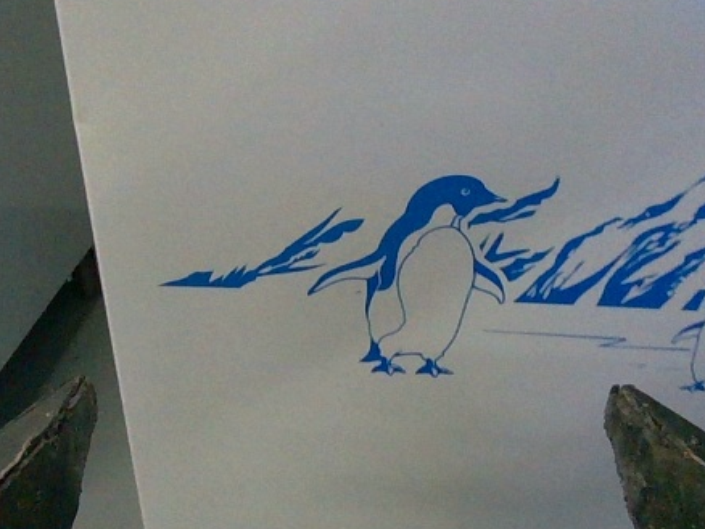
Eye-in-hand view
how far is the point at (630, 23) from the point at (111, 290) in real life Around 27.4 centimetres.
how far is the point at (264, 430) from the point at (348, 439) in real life Around 5.0 centimetres.
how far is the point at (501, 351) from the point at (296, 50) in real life Around 18.6 centimetres.
